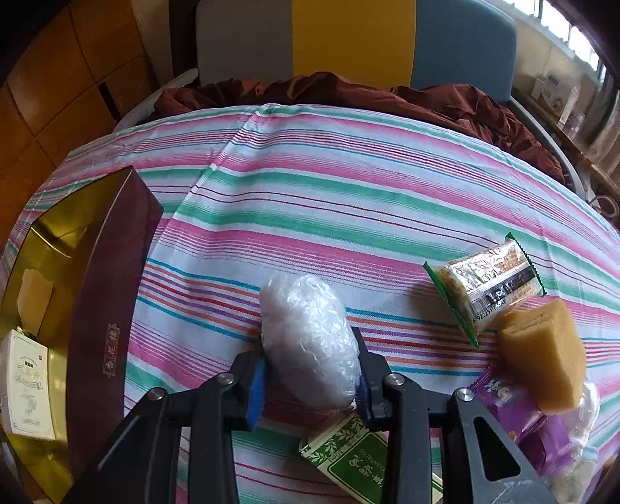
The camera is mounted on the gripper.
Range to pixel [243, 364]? about 9.1 centimetres
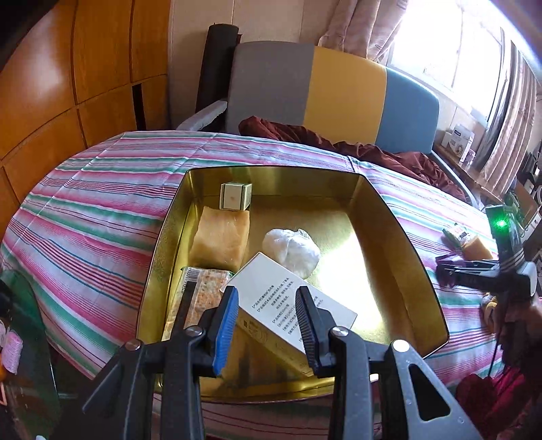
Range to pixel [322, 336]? about 7.4 centimetres
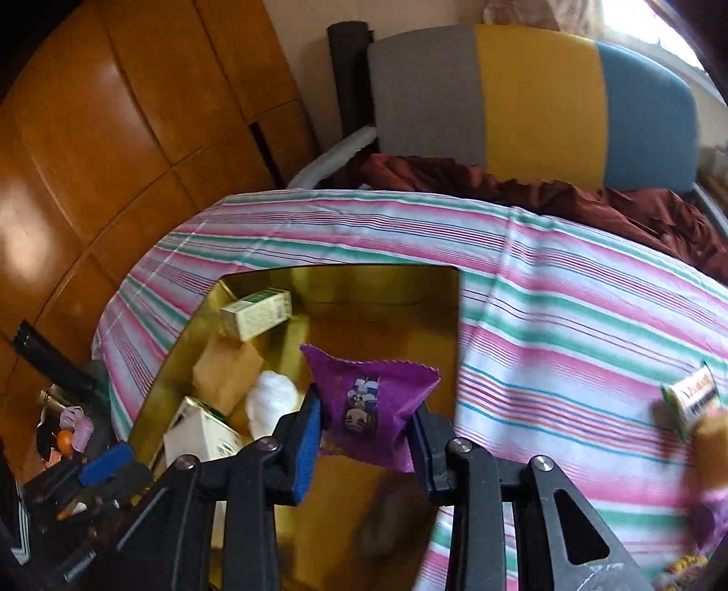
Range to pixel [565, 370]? about 18.3 centimetres
